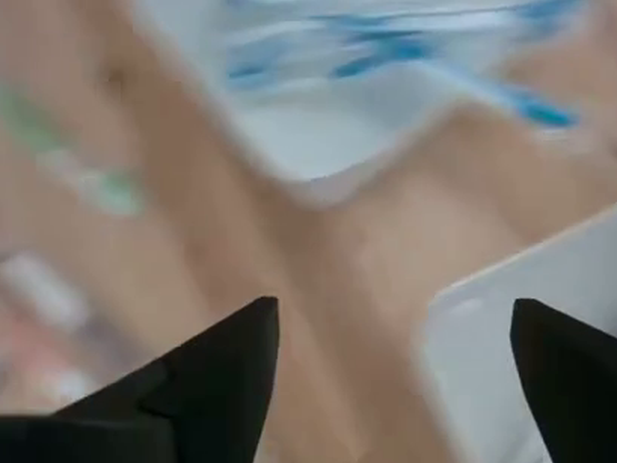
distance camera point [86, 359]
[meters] 0.275 m
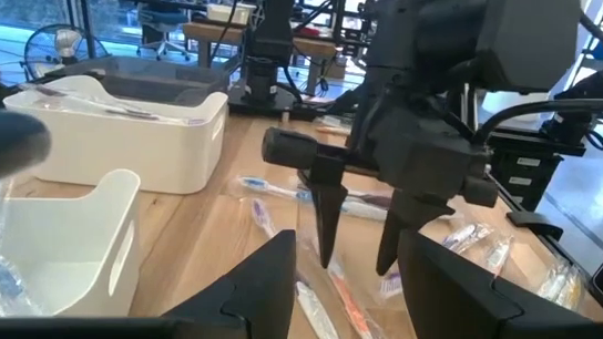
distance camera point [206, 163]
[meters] 0.395 m
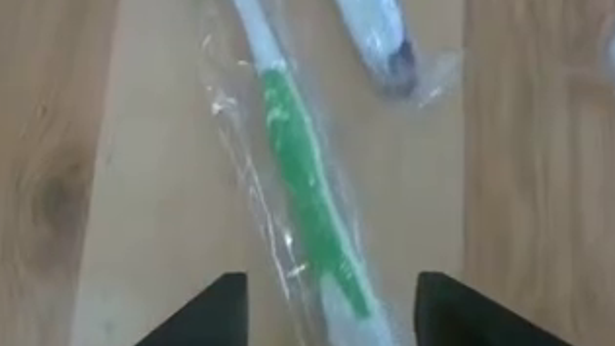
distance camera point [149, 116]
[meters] 0.152 m
